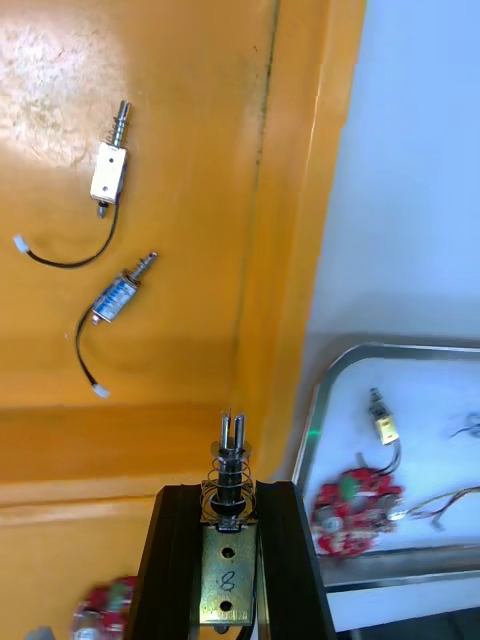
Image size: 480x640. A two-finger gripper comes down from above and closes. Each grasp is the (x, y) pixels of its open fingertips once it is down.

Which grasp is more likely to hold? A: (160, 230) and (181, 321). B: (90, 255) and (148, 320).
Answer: B

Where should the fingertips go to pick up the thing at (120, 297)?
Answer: [[91, 276], [138, 311]]

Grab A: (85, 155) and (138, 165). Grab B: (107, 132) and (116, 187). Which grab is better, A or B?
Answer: A

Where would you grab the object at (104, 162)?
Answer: [[80, 150], [144, 171]]

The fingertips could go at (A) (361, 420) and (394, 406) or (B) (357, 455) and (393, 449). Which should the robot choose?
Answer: A

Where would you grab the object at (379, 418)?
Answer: [[357, 425], [399, 409]]

